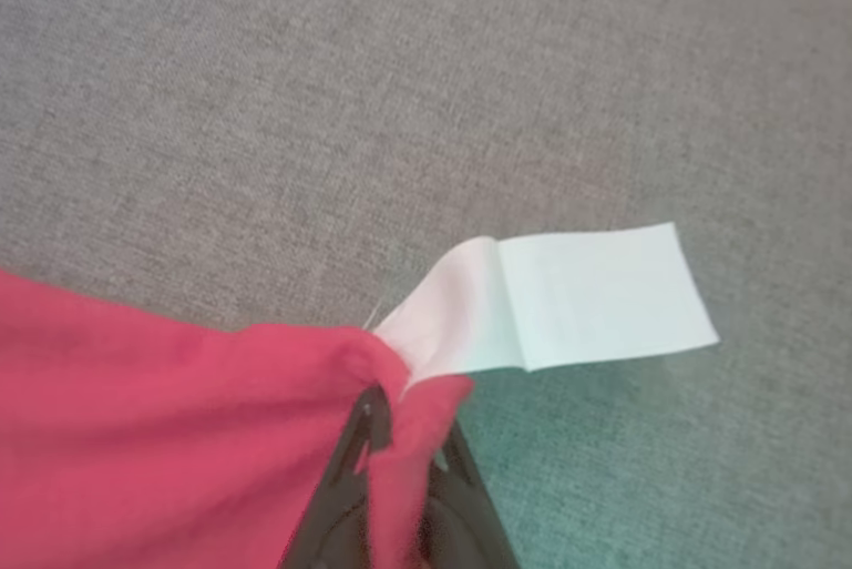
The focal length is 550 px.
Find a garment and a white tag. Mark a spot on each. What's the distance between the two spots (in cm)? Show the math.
Garment: pixel (7, 463), depth ≈ 10.4 cm
White tag: pixel (533, 302), depth ≈ 9.9 cm
Difference in the image plane ≈ 10.4 cm
Depth difference = 10.4 − 9.9 = 0.5 cm
Total distance = √(difference in the image plane² + depth difference²) = √(10.4² + 0.5²) = 10.4 cm
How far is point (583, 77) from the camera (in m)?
0.135
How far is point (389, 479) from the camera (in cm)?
7.8
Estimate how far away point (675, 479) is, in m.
0.117
